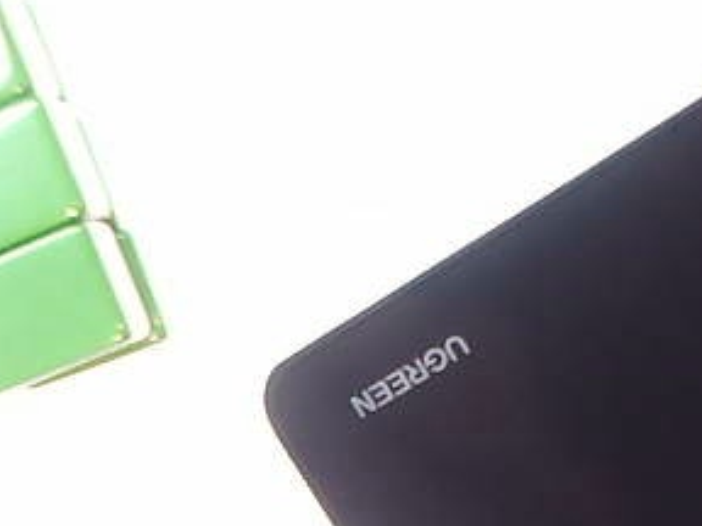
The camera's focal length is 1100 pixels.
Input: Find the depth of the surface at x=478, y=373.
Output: 30.1 cm
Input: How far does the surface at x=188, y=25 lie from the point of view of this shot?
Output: 31.1 cm
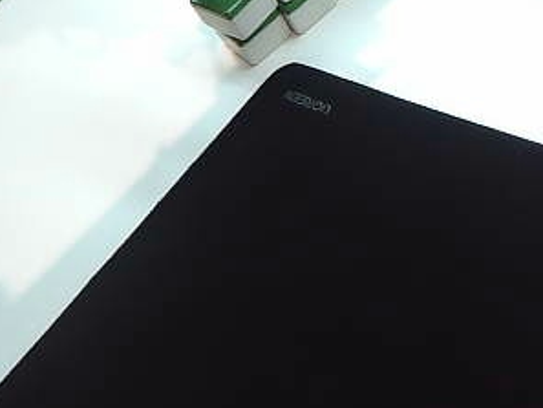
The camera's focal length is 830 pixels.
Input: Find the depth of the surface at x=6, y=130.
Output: 58.8 cm
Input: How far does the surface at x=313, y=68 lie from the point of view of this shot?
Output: 46.9 cm
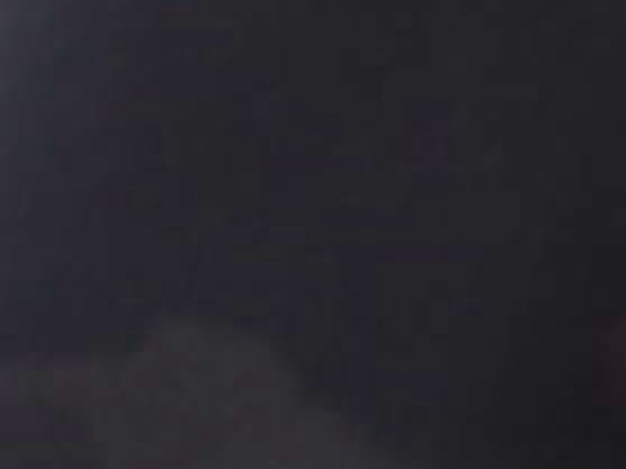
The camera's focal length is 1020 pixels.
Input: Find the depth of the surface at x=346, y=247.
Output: 18.3 cm
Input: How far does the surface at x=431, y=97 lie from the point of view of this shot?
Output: 17.7 cm
